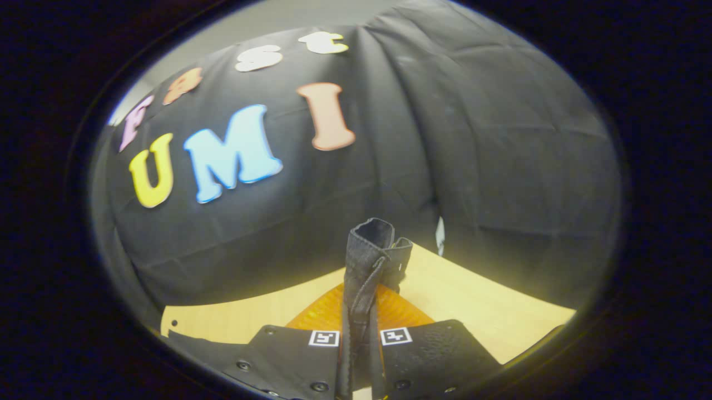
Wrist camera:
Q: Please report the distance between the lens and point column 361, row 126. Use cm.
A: approximately 63.5 centimeters
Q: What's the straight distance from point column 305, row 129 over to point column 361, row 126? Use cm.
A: approximately 21.5 centimeters
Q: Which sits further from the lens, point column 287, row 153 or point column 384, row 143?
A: point column 384, row 143
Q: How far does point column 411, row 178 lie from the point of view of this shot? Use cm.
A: approximately 74.7 centimeters
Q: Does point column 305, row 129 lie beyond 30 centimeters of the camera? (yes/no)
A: yes
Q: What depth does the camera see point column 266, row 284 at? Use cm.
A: approximately 62.3 centimeters
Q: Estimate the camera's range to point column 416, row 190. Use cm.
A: approximately 76.8 centimeters
